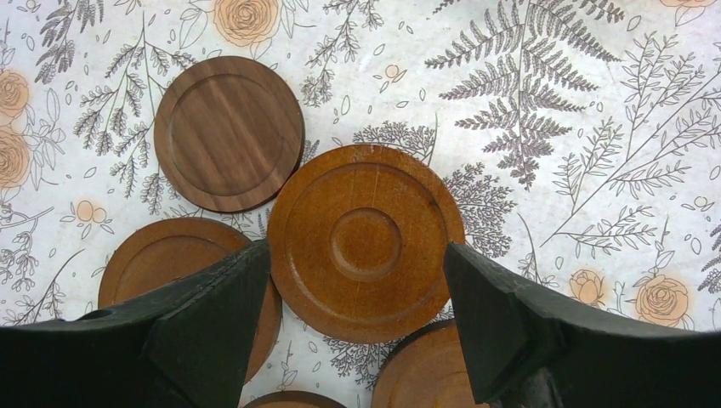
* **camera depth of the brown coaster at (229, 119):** 0.209 meters
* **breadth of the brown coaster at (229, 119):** 0.088 meters
